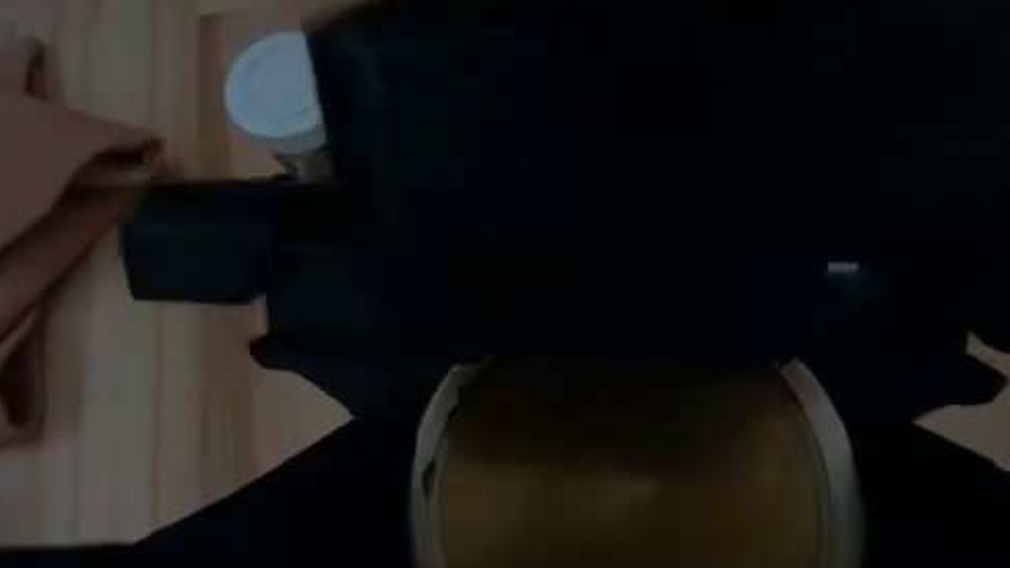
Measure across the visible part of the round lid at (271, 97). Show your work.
Real size ≈ 4.4 cm
Edges: (261, 40), (281, 152)
Size in the image = √((281 - 261)² + (152 - 40)²) = 114 px
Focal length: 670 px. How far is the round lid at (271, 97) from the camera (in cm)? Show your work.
Distance from the camera = focal length × real size / size in the image = 670 × 4.4 / 114 = 25.9 cm
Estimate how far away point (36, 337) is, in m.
0.337
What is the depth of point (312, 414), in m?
0.317
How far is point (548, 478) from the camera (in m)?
0.086
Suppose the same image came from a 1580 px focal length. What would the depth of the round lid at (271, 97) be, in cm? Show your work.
Distance from the camera = focal length × real size / size in the image = 1580 × 4.4 / 114 = 61.0 cm
